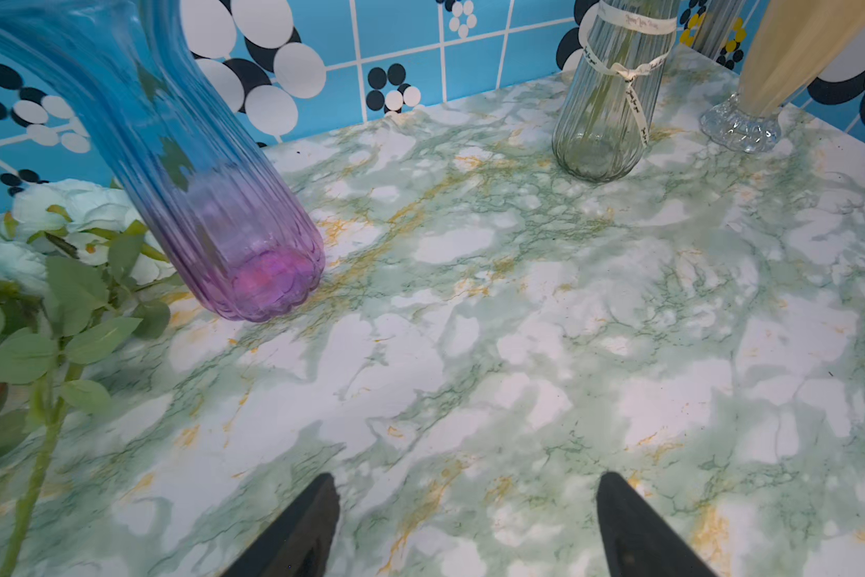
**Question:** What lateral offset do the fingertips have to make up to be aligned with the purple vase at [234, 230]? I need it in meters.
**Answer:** 0.160m left

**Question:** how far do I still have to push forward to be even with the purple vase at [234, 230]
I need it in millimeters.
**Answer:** 176mm

